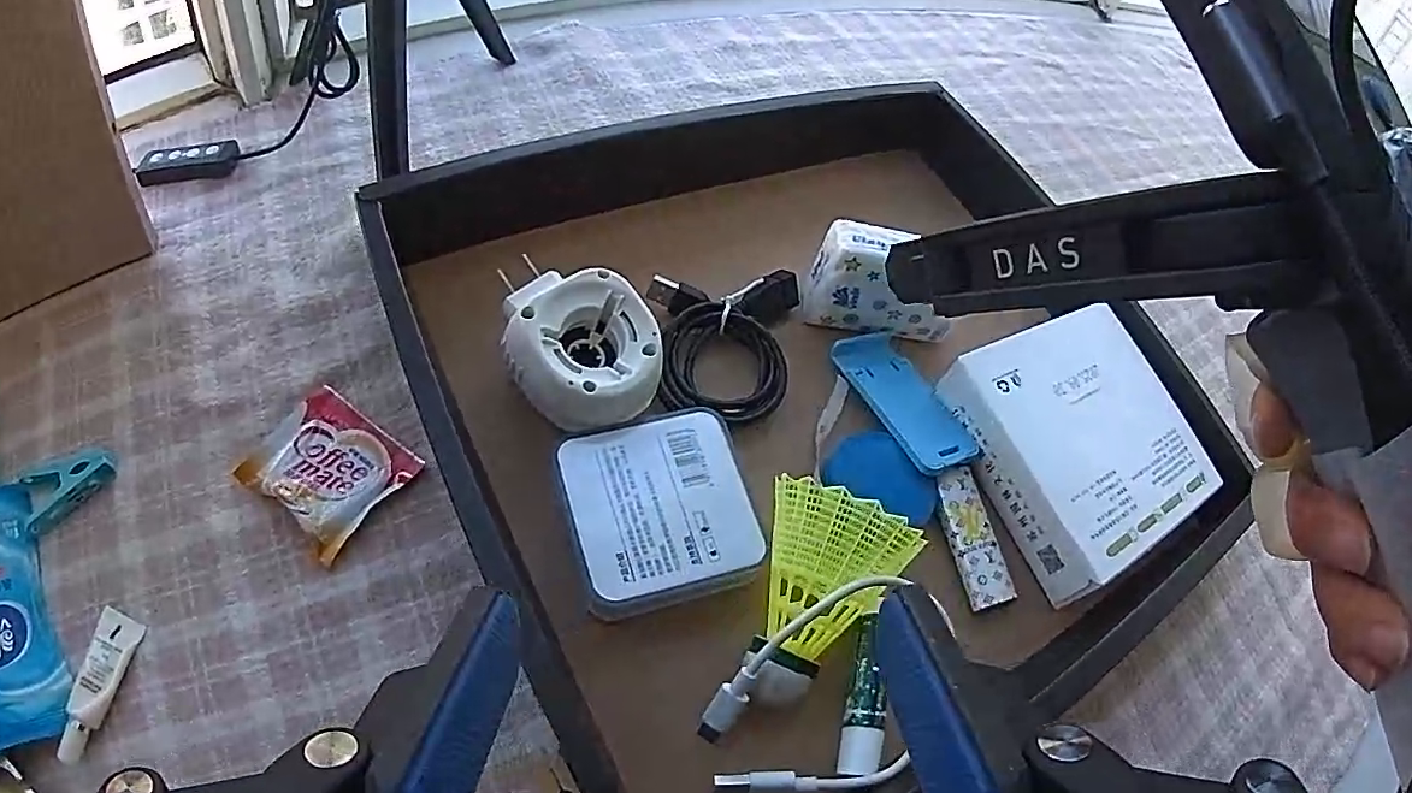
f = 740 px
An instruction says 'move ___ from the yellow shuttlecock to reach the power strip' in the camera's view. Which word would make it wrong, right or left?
Right
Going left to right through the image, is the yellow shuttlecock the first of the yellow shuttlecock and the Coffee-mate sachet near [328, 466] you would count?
No
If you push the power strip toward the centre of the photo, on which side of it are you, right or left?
Left
